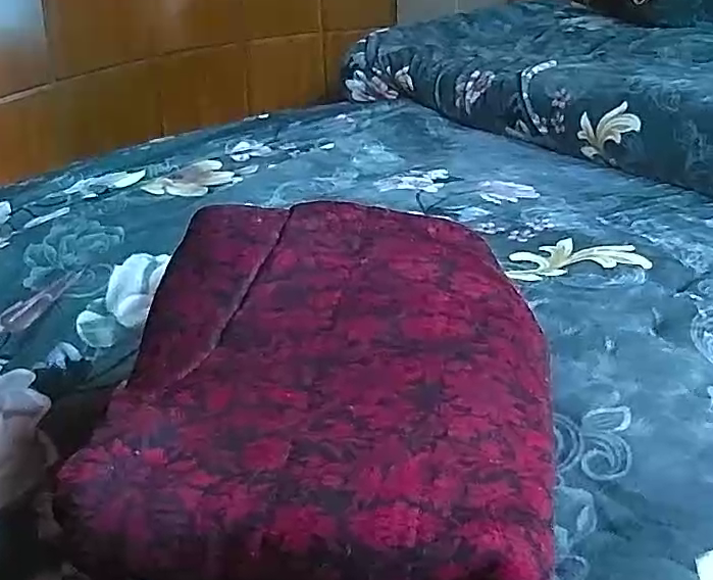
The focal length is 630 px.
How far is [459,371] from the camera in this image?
26.8 cm

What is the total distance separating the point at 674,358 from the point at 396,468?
0.307 metres

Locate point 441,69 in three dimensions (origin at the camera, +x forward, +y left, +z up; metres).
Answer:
(1.280, -0.168, 0.477)

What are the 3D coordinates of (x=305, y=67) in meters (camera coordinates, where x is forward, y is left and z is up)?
(2.471, 0.222, 0.920)

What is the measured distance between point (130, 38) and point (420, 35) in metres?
1.140

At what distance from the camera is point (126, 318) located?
56.6cm

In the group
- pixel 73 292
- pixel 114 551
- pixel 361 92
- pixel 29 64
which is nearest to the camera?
pixel 114 551

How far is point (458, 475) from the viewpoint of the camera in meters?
0.229

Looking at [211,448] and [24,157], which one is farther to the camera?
[24,157]

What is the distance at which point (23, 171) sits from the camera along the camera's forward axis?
195.5 centimetres

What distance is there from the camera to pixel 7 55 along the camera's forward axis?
1.789m

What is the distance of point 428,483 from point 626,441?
0.190m

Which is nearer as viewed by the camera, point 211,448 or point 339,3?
point 211,448

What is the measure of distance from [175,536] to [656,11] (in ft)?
4.860

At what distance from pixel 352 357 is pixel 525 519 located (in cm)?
10.2

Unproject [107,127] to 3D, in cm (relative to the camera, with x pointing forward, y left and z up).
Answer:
(209.2, 89.5, 61.4)

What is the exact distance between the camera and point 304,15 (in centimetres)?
239.0

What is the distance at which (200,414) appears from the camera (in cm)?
24.3

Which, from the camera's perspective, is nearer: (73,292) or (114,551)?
(114,551)

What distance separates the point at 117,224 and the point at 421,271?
1.899ft

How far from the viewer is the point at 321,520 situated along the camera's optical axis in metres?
0.202

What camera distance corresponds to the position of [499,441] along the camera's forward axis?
24.5 centimetres

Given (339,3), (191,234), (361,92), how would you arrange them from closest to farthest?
(191,234) → (361,92) → (339,3)
